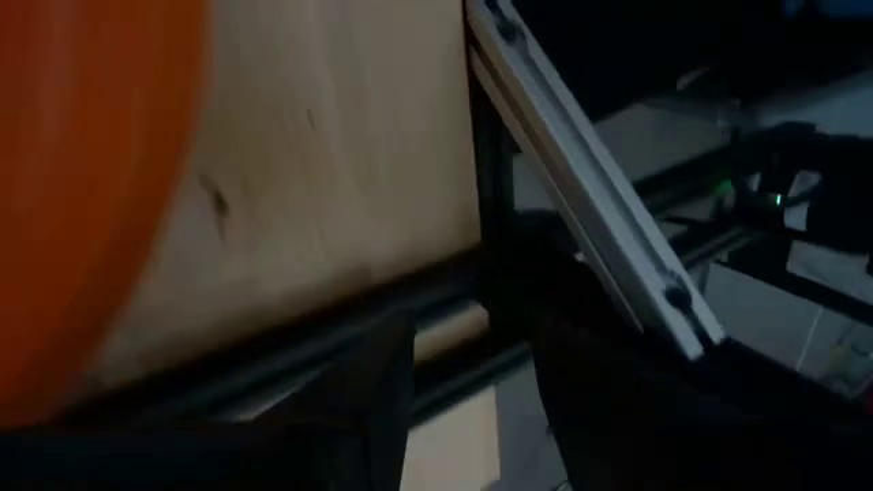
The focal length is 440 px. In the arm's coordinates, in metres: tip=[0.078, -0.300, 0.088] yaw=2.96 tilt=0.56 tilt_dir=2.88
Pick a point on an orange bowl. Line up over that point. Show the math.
Orange bowl: pixel (82, 205)
Going straight down, the gripper lands at: (339, 219)
Offset right in the picture ≈ -0.084 m
Offset up in the picture ≈ 0.020 m
Picture right, in the arm's axes = (cos(yaw), sin(yaw)) = (cos(2.96), sin(2.96)) = (-0.984, 0.181)
Picture up, in the arm's axes = (-sin(yaw), cos(yaw)) = (-0.181, -0.984)
Move = offset right · picture right + offset up · picture up = -0.084 · (-0.984, 0.181) + 0.020 · (-0.181, -0.984) = (0.079, -0.035) m
Target = tip + move = (0.078, -0.300) + (0.079, -0.035) = (0.157, -0.335) m
Length of the move = √(0.079² + (-0.035)²) = 0.086 m
Lined up before moving (within 0.02 m)? 0.086 ≥ 0.02, so no
